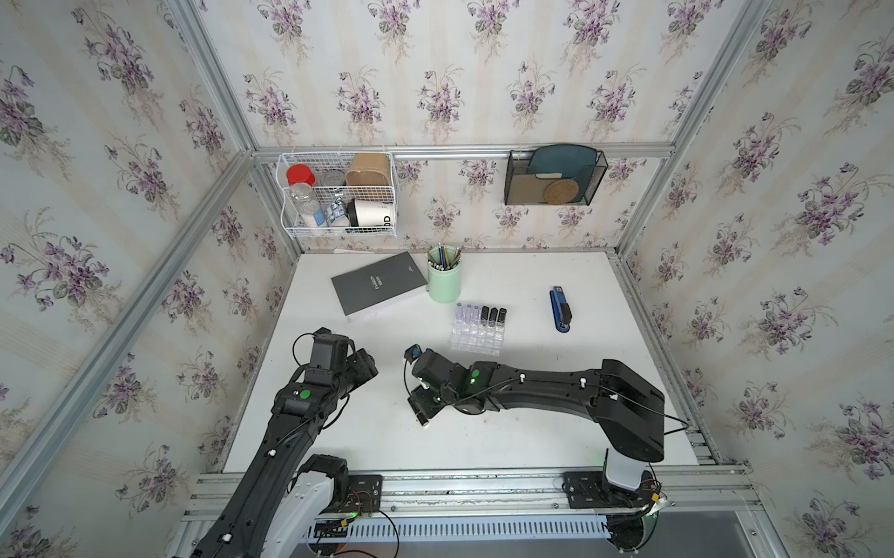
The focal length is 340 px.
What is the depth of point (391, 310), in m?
1.050
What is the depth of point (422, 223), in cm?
119.6
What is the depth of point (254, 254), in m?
1.022
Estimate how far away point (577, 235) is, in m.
1.239
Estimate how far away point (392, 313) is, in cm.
105.0
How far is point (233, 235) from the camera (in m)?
0.915
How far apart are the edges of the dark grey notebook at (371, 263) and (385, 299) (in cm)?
14.8
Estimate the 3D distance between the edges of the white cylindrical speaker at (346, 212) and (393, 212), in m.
0.126
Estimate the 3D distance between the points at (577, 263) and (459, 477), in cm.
79.8
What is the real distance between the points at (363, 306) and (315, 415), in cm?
51.9
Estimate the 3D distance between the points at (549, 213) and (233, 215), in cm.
96.1
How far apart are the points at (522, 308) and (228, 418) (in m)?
0.865
